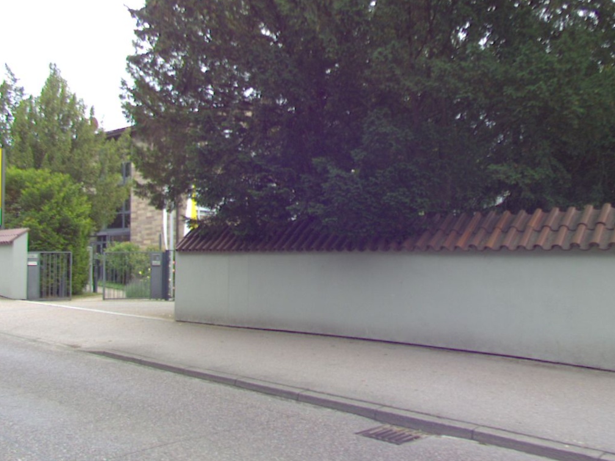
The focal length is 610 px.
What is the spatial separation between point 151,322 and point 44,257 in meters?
9.45

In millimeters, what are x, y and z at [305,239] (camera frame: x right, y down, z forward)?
(-38, 151, 10791)

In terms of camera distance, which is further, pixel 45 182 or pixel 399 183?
pixel 45 182

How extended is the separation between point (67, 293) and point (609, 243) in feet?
66.2

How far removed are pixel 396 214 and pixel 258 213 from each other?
3430 mm

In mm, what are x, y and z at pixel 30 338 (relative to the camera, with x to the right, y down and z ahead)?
(-5058, 1927, 11279)

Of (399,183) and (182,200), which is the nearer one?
(399,183)

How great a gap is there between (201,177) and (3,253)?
10.1 m

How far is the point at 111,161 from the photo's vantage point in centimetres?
2683

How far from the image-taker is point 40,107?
2496cm

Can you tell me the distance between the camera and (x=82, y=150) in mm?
25845

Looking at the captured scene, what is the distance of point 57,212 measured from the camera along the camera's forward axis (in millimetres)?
21888

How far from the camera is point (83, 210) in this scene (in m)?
22.6

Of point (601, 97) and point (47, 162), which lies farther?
point (47, 162)

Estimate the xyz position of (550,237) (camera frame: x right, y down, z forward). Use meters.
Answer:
(3.12, 0.08, 7.75)

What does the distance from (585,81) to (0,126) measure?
2560 cm

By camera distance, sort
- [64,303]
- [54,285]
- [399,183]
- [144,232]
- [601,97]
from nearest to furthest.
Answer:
[601,97] → [399,183] → [64,303] → [54,285] → [144,232]

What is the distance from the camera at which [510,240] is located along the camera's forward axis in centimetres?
801

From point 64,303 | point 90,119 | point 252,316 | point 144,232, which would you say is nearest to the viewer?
point 252,316

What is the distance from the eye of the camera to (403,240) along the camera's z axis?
9.19 metres

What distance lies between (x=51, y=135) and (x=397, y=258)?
768 inches

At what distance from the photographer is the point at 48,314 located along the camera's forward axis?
1566 centimetres

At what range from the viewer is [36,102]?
26188mm
